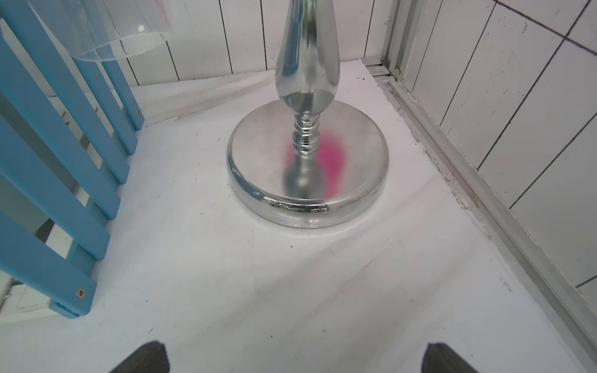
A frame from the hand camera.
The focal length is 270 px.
Check whether the distance from the camera to the spot at pixel <34, 357> is below 30 cm. Write 1 for yes and 0 for no. 1
Which has the larger distance to the camera, the spot at pixel <233, 182> or the spot at pixel <5, 97>? The spot at pixel <233, 182>
For this photo, is the spot at pixel <111, 323> or the spot at pixel <103, 183> closer to the camera? The spot at pixel <111, 323>
camera distance: the spot at pixel <108, 259> less than the spot at pixel <66, 339>? Write 1 for yes and 0 for no. 0
How much distance lies between the spot at pixel <111, 323> and the spot at pixel <103, 183>, point to point? Roughly 9.8 cm
how far is it the spot at pixel <233, 182> to the spot at pixel <66, 339> Roughly 14.4 cm
